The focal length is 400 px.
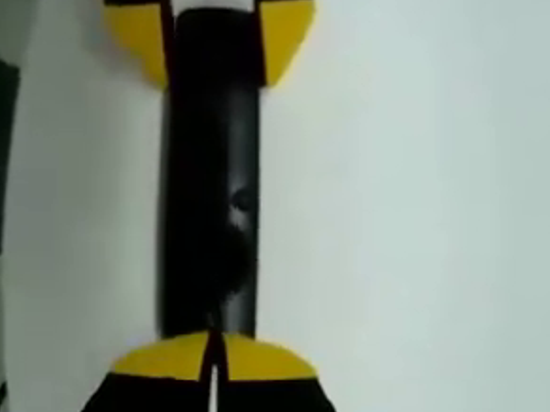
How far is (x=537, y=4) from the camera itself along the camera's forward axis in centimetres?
19.6

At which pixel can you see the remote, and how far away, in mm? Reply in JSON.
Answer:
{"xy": [210, 193], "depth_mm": 148}

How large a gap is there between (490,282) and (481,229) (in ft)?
0.092

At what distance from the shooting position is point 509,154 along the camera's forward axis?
0.610ft

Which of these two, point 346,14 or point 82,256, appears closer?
point 82,256

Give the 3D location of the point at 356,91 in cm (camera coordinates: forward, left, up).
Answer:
(17.6, -3.8, 5.1)

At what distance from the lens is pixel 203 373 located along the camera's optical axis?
0.088 metres

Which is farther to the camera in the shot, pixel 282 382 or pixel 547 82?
pixel 547 82

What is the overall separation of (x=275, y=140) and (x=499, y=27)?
15.2 centimetres

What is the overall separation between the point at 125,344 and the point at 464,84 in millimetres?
203

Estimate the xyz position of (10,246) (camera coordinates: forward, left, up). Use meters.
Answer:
(0.153, 0.118, -0.023)

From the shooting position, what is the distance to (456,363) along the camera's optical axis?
0.178 m

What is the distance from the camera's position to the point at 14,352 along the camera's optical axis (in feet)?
0.498

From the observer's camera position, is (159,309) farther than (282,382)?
Yes

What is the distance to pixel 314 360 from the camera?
0.170 m

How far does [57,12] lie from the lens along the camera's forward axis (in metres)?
0.158

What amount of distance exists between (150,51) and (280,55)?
0.049 meters

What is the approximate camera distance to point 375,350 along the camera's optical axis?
173 mm
